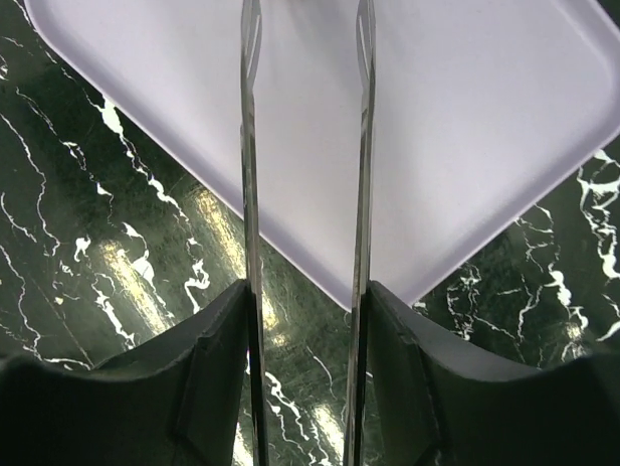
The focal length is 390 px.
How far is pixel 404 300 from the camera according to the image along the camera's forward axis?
0.272 metres

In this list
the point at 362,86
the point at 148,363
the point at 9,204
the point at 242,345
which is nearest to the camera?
the point at 148,363

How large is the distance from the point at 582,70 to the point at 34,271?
39.4cm

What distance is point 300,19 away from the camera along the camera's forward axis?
227 mm

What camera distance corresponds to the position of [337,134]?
0.246 meters

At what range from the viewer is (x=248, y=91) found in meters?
0.241

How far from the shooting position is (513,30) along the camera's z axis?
0.717 ft

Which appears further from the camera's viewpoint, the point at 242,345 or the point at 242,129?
the point at 242,129

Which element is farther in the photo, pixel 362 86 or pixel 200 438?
pixel 362 86

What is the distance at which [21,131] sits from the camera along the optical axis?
265 millimetres

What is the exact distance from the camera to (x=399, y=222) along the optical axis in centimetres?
26.0

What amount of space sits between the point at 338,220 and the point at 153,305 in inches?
6.19

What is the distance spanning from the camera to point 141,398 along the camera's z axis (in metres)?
0.054

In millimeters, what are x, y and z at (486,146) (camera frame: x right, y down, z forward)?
(108, -53, 240)

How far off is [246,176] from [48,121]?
13.8 centimetres

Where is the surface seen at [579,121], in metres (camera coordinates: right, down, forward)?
(0.160, -0.066, 0.231)

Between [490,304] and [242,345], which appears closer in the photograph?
[242,345]

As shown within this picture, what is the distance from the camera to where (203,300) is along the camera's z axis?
296mm

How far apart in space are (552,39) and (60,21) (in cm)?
28.5

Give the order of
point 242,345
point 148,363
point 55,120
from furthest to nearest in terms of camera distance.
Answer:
point 55,120 → point 242,345 → point 148,363

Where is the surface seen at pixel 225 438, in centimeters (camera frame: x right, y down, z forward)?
(-2.3, 5.5, 10.5)

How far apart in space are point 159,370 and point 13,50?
11.09 inches

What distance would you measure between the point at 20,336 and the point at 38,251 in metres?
0.084
